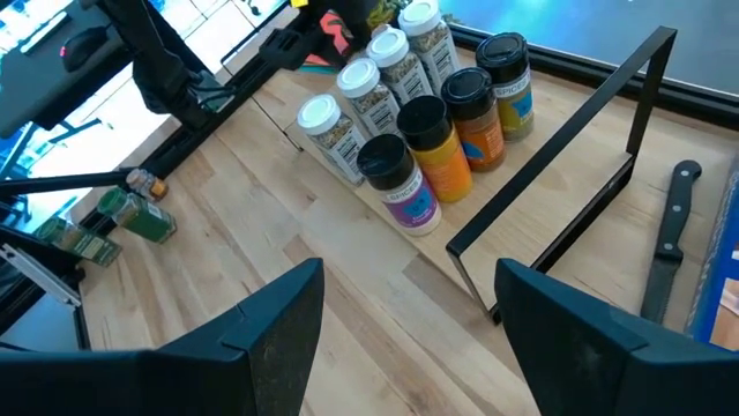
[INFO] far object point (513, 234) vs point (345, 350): point (345, 350)
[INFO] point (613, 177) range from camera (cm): 34.0
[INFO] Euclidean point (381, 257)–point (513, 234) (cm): 16.0
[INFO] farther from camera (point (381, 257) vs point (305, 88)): point (305, 88)
